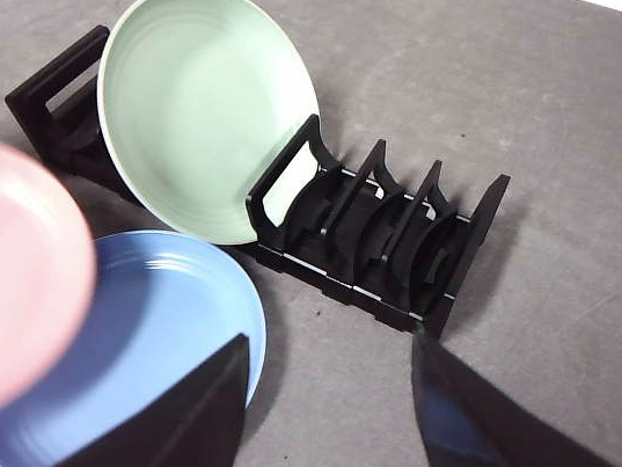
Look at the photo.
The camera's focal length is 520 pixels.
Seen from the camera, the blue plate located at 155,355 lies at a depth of 39 centimeters.
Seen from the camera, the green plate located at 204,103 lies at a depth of 43 centimeters.
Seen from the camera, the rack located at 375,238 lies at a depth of 42 centimeters.
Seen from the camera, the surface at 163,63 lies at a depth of 40 centimeters.
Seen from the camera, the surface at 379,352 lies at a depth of 39 centimeters.
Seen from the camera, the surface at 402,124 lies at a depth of 53 centimeters.
